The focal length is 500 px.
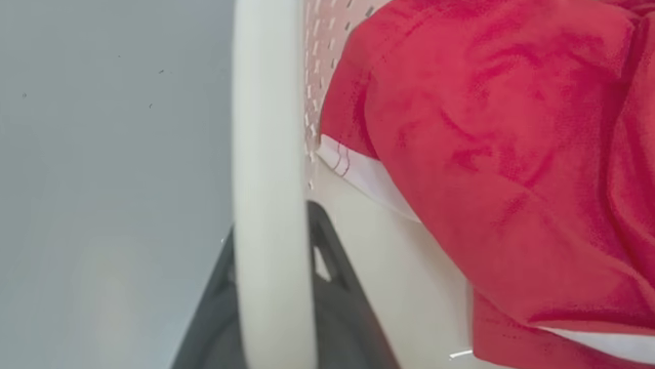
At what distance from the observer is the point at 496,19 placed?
20.5 centimetres

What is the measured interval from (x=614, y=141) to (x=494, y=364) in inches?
4.05

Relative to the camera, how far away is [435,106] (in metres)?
0.208

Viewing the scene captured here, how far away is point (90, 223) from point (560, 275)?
7.98 inches

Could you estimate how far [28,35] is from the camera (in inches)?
9.45

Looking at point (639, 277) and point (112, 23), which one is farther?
point (112, 23)

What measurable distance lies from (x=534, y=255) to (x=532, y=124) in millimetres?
52

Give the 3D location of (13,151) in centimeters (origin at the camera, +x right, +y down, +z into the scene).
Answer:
(-15.5, -1.6, 23.5)

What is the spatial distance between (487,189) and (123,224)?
0.539 ft

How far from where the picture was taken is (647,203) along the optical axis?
0.629ft

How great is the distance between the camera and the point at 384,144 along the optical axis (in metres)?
0.215

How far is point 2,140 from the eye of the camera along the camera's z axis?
23.5 cm

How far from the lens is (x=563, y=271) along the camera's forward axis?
0.190 metres

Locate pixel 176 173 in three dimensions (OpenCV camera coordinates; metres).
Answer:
(-0.073, -0.005, 0.238)

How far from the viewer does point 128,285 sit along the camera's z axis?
0.234 meters

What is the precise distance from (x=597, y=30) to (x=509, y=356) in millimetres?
133

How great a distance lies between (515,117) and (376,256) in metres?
0.082

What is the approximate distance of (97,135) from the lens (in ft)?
0.781

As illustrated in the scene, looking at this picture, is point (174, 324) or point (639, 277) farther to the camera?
point (174, 324)

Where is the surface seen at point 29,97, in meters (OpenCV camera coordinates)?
(-0.150, -0.043, 0.237)
